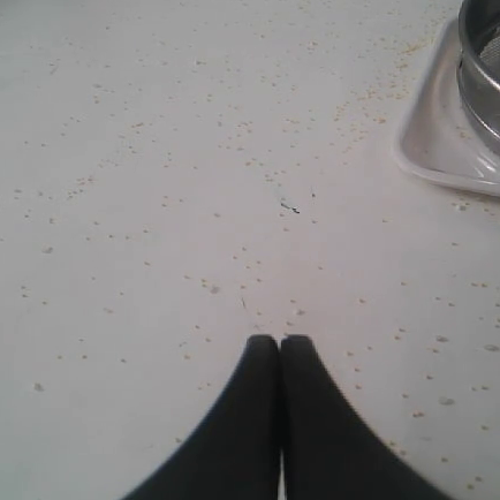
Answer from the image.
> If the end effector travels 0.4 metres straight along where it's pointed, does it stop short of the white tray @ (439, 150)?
No
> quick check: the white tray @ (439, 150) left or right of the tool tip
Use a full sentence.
From the hand's current position, the white tray @ (439, 150) is to the right.
